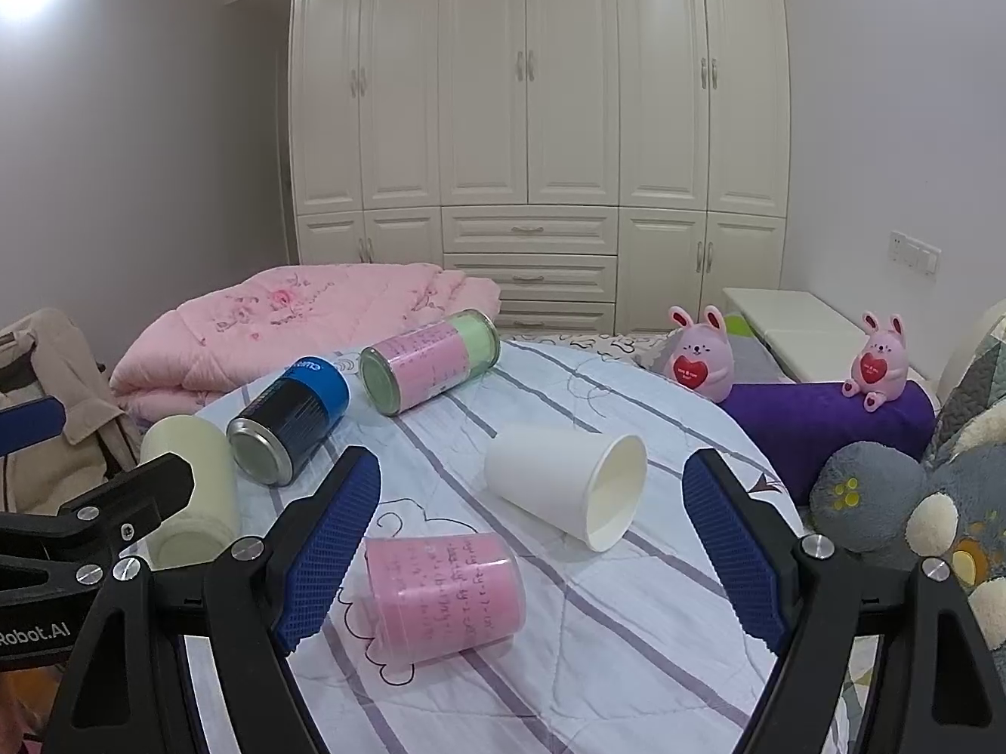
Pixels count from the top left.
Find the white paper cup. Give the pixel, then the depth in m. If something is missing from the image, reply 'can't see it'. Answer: x=565, y=484, 0.250 m
